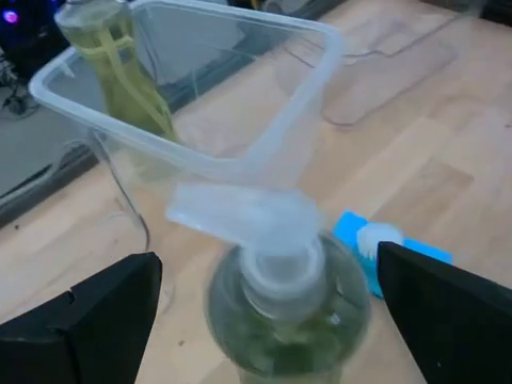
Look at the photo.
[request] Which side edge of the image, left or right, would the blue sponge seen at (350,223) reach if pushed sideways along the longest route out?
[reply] left
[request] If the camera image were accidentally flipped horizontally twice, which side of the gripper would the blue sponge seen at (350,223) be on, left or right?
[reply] right
